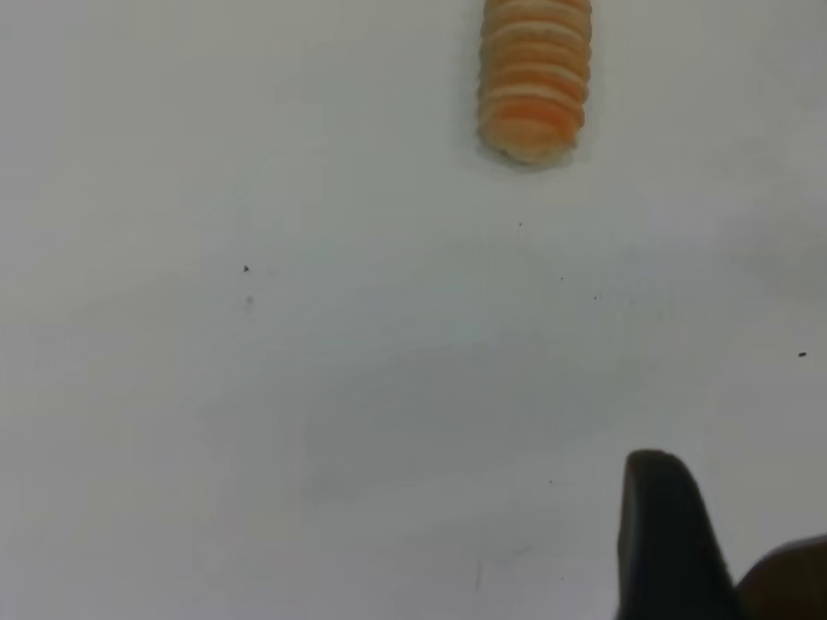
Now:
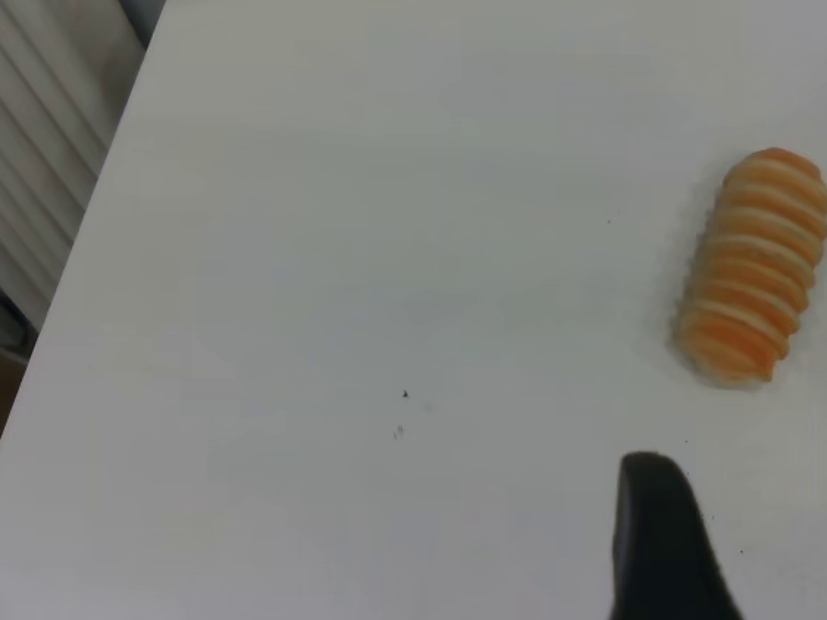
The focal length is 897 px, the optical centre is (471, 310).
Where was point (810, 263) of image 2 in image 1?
[580, 34]
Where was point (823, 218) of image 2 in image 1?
out of view
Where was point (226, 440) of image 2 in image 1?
[70, 363]
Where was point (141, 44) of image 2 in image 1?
out of view
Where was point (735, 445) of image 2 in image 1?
[564, 217]
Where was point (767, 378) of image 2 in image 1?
[572, 144]
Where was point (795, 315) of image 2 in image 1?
[580, 81]
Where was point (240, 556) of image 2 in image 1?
[115, 461]
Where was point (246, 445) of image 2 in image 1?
[92, 362]
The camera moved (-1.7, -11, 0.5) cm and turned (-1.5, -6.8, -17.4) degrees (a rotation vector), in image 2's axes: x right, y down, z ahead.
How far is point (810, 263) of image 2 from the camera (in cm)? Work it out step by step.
Same point in image 1: (580, 34)
Lens distortion: small
Without the rotation = (580, 34) rotated by (1.5, 6.8, 17.4) degrees = (775, 64)
Disparity in y = 64 - 263 = -199 px
Pixels from centre = 64 - 310 = -246 px
Depth = (focal length * move down - pixels from centre * move ahead) / disparity = (897 * (-11) - (-246) * 0.5) / (-199) = (-9867 - (-123)) / (-199) = -9744 / (-199) = 49.0 cm
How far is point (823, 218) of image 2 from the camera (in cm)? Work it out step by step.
Same point in image 1: out of view, so can't triangulate
Estimated depth ~ 51.0 cm
